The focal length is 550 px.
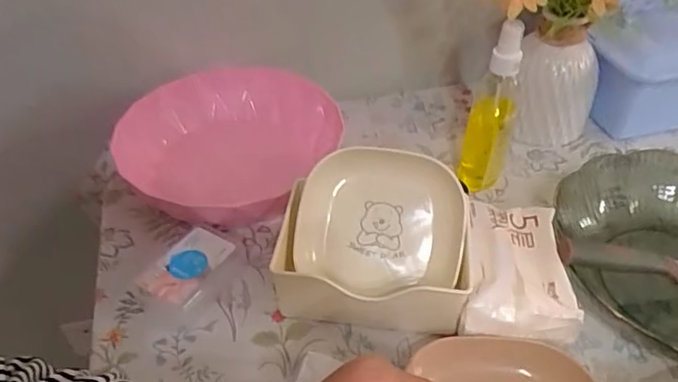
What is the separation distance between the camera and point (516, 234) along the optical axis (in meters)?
0.473

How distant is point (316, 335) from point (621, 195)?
369mm

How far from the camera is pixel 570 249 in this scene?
44.0 cm

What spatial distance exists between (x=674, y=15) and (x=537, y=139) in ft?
0.711

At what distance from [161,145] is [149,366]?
0.875 feet

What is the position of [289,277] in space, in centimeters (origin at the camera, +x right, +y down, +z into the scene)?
(-4.0, 6.8, 43.4)

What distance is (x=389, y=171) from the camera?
48.7 centimetres

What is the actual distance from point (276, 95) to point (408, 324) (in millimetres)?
342

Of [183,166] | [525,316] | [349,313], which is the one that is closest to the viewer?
[525,316]

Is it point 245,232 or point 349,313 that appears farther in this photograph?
point 245,232

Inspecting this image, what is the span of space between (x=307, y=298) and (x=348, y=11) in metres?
0.389

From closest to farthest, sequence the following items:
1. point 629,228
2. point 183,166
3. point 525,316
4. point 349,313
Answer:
1. point 525,316
2. point 349,313
3. point 629,228
4. point 183,166

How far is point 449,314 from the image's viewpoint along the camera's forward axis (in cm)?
43.5

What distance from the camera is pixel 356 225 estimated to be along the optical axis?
50.1 cm

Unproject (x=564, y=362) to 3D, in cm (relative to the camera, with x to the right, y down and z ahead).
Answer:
(17.1, 13.0, 41.5)

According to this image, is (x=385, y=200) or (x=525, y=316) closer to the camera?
(x=525, y=316)

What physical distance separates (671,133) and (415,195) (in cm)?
39.3

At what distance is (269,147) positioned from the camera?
672 mm

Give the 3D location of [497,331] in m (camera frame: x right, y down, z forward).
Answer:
(0.122, 0.109, 0.422)

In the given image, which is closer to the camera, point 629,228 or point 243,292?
point 243,292

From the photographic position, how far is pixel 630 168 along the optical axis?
0.578m

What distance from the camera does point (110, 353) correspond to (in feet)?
1.494

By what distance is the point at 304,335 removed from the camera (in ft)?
1.529
